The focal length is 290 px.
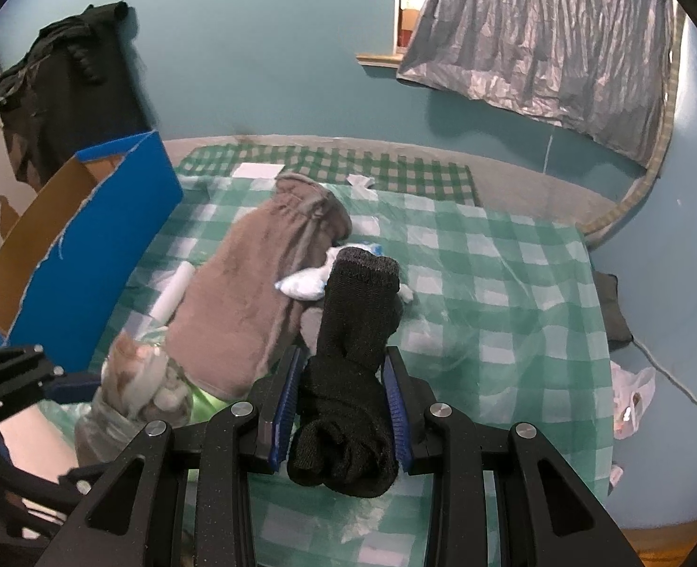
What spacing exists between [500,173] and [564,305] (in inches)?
33.84

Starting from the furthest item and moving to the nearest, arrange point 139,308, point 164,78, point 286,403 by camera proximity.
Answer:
1. point 164,78
2. point 139,308
3. point 286,403

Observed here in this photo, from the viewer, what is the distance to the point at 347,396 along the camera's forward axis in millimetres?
95

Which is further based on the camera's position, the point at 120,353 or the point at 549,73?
the point at 549,73

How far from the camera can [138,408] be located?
105 millimetres

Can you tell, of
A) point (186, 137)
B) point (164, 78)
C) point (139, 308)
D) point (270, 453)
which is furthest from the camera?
point (186, 137)

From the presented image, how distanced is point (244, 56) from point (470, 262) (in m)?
1.003

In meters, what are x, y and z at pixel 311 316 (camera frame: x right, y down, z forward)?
(-0.028, 0.024, 0.213)

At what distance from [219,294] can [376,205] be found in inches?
8.07

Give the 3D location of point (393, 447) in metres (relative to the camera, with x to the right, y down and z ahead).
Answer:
(0.015, 0.053, 0.084)

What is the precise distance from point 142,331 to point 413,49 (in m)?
0.842

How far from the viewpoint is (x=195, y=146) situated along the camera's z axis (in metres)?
1.092

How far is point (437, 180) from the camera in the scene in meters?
0.887

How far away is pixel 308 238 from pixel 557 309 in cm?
25.1

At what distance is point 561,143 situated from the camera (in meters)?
0.722

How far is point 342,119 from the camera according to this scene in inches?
35.50

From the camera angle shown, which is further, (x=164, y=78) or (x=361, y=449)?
(x=164, y=78)

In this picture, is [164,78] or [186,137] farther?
[186,137]

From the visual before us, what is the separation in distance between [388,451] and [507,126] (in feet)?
3.355

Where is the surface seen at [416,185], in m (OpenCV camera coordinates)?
(0.220, -0.314, 0.881)

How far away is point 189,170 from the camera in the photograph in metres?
0.989

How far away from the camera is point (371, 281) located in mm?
106

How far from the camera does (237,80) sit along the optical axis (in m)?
0.812
